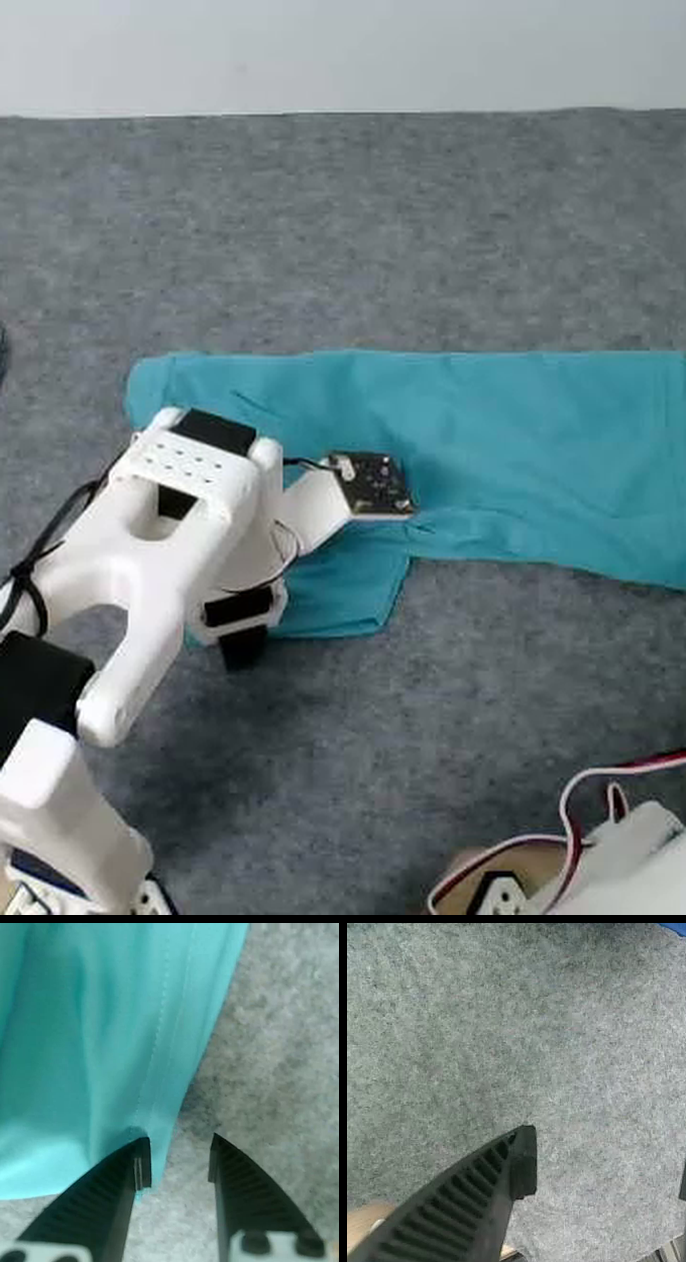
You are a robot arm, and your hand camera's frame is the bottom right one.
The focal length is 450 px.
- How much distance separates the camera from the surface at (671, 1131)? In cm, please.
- 27.0 cm
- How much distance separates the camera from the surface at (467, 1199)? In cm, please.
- 10.2 cm
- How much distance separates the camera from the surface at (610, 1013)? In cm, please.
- 25.7 cm
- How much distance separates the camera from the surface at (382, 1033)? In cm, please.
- 24.2 cm
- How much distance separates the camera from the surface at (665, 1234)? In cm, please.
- 27.2 cm
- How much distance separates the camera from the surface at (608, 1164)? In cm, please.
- 26.5 cm
